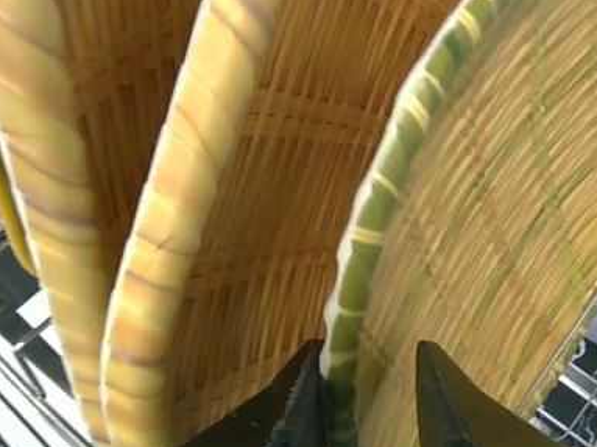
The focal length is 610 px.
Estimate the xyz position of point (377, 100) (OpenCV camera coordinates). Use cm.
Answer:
(2.0, -3.0, 15.0)

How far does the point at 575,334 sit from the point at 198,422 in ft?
0.558

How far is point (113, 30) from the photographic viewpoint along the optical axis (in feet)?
0.312

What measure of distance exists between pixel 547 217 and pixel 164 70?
0.464ft

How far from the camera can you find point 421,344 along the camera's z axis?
0.437 feet

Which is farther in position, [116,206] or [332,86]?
[332,86]

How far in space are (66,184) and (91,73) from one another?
0.017 metres

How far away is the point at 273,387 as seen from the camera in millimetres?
109

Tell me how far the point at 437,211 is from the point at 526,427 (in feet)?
0.247

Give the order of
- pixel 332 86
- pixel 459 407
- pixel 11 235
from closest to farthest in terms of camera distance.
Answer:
pixel 459 407 → pixel 332 86 → pixel 11 235

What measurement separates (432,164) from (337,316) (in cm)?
4.7

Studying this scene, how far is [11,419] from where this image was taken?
53.6 cm

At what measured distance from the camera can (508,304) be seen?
0.660 ft

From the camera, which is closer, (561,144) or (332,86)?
(332,86)

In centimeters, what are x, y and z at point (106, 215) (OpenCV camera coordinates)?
(-3.1, -0.1, 10.4)

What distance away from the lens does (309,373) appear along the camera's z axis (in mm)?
117

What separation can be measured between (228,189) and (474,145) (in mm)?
73

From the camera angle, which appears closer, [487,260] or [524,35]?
[524,35]

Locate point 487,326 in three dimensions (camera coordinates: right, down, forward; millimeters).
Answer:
(63, 34, 196)

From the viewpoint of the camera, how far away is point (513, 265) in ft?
0.638

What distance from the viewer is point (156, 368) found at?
0.348ft

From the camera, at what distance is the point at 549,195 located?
0.193 metres

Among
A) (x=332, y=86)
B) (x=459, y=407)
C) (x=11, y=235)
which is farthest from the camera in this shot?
(x=11, y=235)
